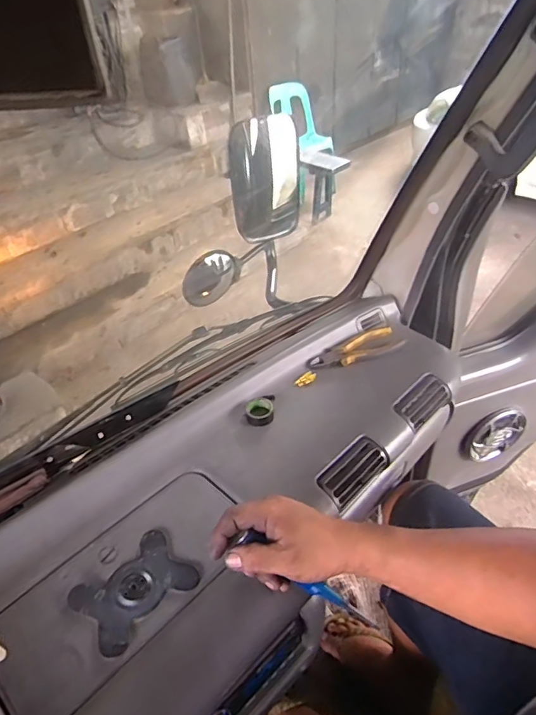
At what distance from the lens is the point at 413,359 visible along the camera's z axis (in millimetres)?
763

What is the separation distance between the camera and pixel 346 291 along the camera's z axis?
93.5cm

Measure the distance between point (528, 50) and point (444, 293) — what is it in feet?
1.386

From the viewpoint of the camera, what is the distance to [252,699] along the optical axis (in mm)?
515

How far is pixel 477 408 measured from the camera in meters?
1.725

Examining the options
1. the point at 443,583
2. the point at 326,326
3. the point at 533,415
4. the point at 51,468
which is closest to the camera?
the point at 443,583

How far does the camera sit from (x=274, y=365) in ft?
2.511

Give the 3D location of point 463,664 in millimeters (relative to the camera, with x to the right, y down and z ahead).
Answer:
(234, 368, 554)

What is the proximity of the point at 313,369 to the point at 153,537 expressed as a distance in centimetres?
34.3

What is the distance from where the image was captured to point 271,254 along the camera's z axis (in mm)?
1184

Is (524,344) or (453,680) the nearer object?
(453,680)

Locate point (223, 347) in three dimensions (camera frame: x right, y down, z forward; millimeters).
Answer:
(-75, -16, 820)

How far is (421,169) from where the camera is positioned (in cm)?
71.3

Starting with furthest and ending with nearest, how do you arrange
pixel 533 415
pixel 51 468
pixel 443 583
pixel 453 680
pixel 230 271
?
1. pixel 533 415
2. pixel 230 271
3. pixel 51 468
4. pixel 453 680
5. pixel 443 583

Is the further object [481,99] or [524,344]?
[524,344]

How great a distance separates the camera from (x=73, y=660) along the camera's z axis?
1.495ft

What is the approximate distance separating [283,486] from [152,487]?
0.169 m

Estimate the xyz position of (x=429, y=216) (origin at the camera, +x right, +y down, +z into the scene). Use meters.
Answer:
(0.254, -0.221, 0.758)

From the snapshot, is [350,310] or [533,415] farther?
[533,415]

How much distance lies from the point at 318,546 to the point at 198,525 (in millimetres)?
173

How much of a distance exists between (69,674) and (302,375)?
469 mm

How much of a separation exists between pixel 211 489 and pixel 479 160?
0.548 m

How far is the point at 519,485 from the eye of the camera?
2025 mm
